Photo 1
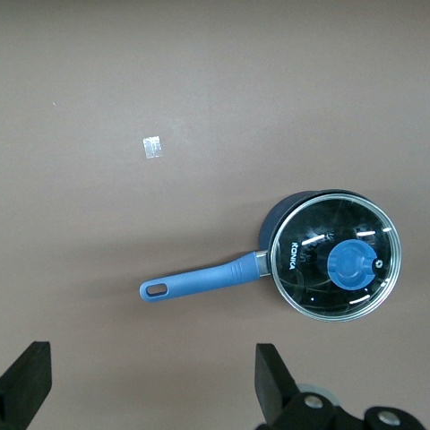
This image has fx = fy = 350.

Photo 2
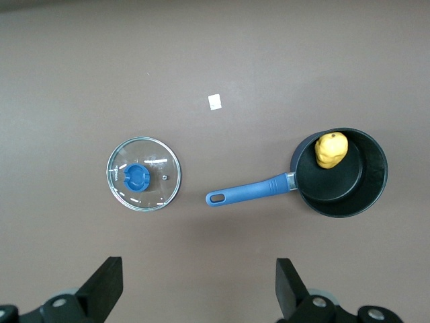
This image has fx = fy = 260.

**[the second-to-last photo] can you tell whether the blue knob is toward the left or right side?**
Right.

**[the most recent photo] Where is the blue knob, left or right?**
Left.

